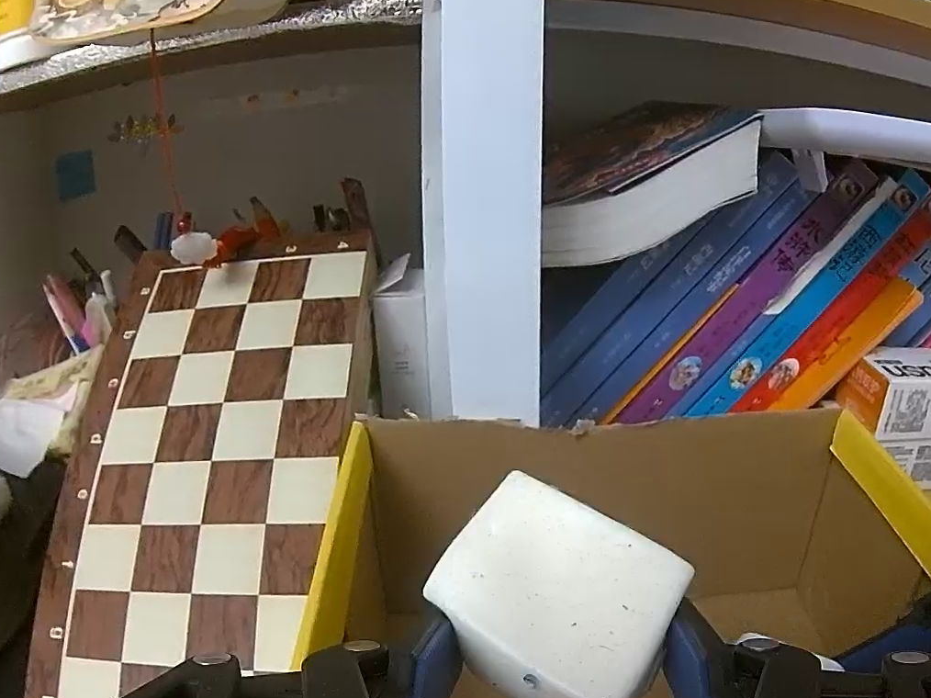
Side to side, the width of the white foam block is about 5.0cm.
When the cardboard box at pixel (802, 558) and the white foam block are compared by distance to the camera, the closer is the white foam block.
The depth of the chessboard is 29.9cm.
